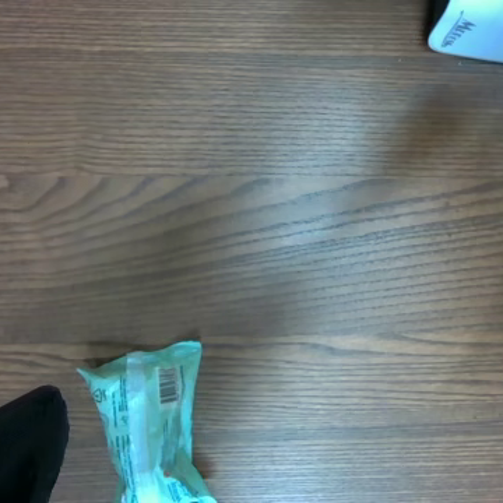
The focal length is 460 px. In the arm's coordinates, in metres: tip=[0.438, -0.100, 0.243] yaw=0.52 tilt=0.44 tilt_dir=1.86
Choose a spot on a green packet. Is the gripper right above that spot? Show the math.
Green packet: at (140, 384)
Where the gripper would land: (262, 288)
Gap right in the image: about -0.083 m
Gap up in the image: about -0.063 m
Image right, in the arm's axes = (cos(yaw), sin(yaw)) = (cos(0.52), sin(0.52)) = (0.868, 0.497)
Image up, in the arm's axes = (-sin(yaw), cos(yaw)) = (-0.497, 0.868)
Move = gap right * image right + gap up * image up = -0.083 * (0.868, 0.497) + (-0.063) * (-0.497, 0.868) = (-0.041, -0.096) m
Goal = tip + move = (0.438, -0.100) + (-0.041, -0.096) = (0.397, -0.196) m
Distance to move = sqrt((-0.041)^2 + (-0.096)^2) = 0.104 m
Lined up (within 0.02 m)? 0.104 >= 0.02, so no
